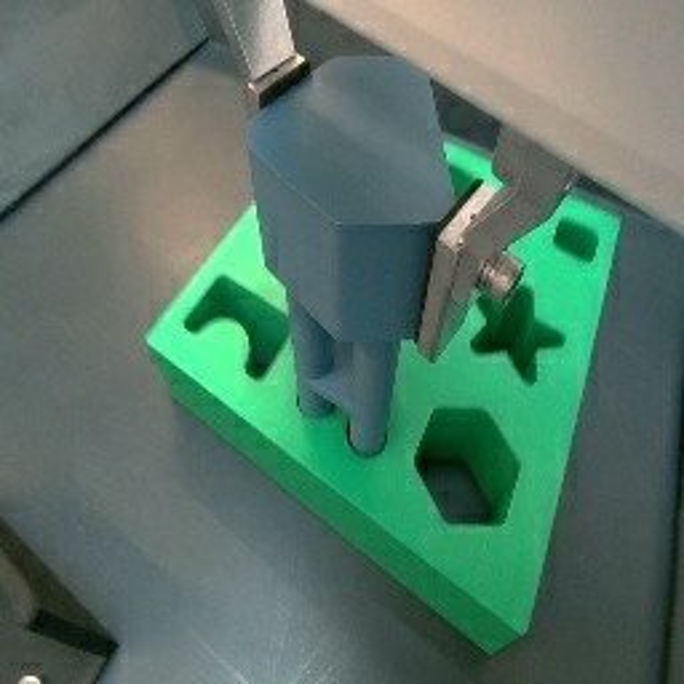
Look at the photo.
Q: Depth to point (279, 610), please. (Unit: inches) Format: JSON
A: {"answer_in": 9.2}
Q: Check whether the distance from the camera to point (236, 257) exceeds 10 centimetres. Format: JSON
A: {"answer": true}
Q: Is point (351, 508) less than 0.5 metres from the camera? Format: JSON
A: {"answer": true}
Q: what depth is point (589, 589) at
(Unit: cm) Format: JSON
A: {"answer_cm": 23.5}
